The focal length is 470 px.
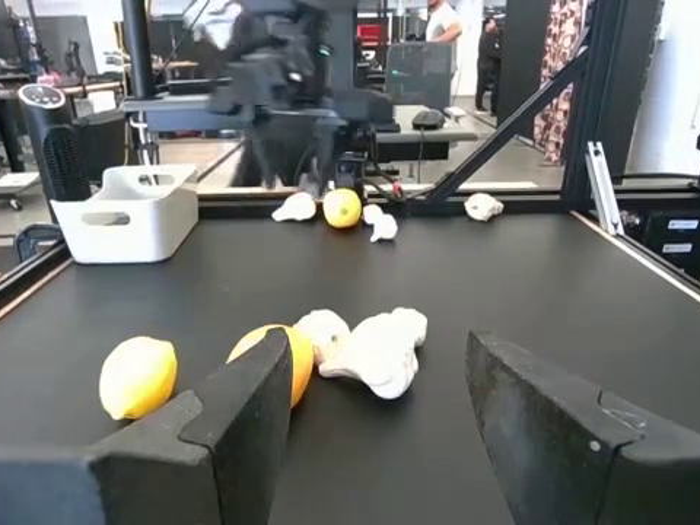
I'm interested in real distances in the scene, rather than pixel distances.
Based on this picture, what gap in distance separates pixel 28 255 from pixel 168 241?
20.1cm

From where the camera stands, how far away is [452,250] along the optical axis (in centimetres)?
61.6

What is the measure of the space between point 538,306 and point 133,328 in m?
0.401

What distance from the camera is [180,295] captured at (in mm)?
515

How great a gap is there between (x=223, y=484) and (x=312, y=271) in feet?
1.641

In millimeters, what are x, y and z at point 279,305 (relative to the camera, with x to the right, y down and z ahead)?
(-74, 45, 489)

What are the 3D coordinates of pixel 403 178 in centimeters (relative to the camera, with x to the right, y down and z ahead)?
(10.5, -16.6, 94.3)

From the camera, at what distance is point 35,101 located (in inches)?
57.96

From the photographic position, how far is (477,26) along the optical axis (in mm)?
4599

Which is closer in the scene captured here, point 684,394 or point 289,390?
point 289,390

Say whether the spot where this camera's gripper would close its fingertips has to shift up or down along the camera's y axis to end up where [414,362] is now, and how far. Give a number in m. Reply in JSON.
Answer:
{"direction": "down", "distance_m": 0.056}

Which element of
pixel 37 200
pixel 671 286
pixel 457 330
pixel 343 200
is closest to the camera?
pixel 457 330

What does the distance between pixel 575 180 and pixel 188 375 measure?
0.636 m

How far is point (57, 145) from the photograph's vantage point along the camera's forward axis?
4.989 ft

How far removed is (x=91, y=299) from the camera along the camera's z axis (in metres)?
0.506

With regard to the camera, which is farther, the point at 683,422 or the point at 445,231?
the point at 445,231

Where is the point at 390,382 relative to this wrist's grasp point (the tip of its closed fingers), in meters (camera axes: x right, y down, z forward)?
(0.021, 0.064, 0.223)

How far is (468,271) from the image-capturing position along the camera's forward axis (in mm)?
554

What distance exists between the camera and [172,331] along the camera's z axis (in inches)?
17.45

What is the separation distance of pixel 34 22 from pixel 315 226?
4.302 metres

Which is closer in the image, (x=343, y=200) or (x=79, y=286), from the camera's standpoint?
(x=79, y=286)

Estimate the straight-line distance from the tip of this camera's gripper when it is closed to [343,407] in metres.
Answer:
0.251

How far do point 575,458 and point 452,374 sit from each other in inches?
12.87

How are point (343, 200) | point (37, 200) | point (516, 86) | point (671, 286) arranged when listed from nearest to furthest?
1. point (671, 286)
2. point (343, 200)
3. point (37, 200)
4. point (516, 86)

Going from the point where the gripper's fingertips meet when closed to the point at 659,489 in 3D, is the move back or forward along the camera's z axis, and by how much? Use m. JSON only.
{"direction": "back", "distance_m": 0.061}

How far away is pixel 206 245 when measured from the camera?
649mm

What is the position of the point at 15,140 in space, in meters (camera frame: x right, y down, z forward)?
(-2.875, -1.046, 3.956)
